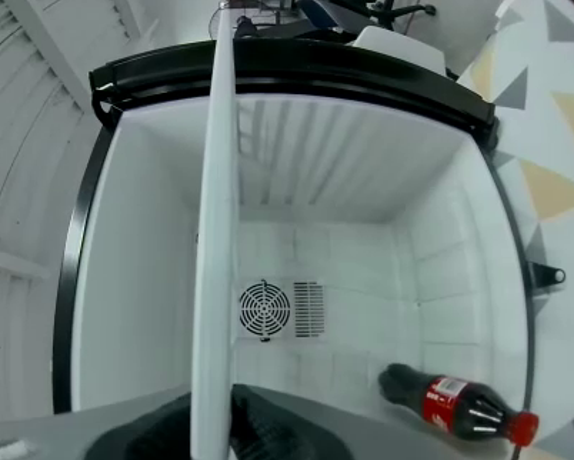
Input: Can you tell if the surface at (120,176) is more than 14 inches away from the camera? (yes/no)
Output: no
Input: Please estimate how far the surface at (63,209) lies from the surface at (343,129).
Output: approx. 91 inches
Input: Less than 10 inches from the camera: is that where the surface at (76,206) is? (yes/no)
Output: yes
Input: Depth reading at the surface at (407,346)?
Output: approx. 13 inches
